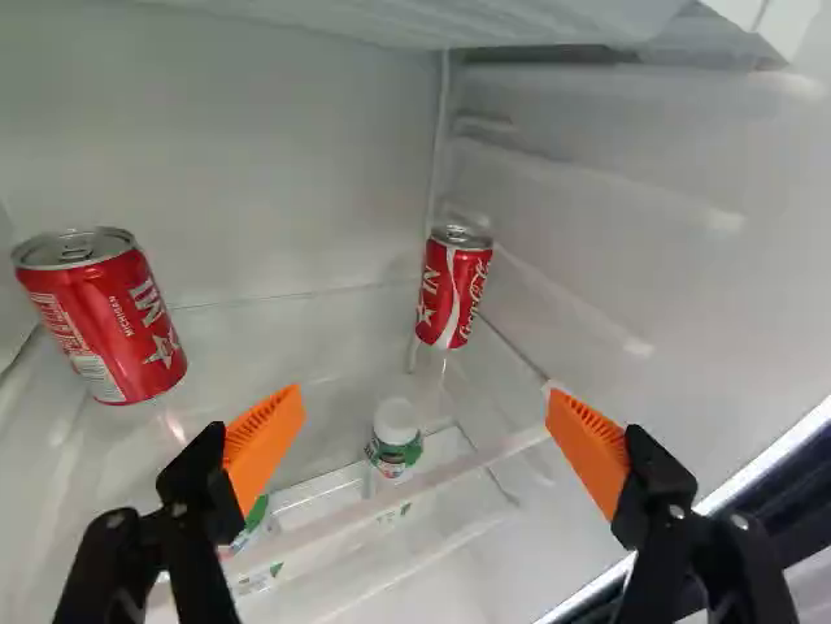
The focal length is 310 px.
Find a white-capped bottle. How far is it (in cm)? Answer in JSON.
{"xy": [395, 438], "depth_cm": 25.6}
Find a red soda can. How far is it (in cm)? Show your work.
Location: (452, 289)
Edge pixels: (423, 279), (481, 294)
Span in pixels = √((481 - 423)² + (294 - 279)²) = 60 px
Real span ≈ 5.1 cm
Distance from the camera = focal length × real span / span in pixels = 310 × 5.1 / 60 = 26.4 cm
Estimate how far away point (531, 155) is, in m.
0.249
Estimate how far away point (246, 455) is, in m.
0.122
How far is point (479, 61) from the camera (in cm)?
27.6
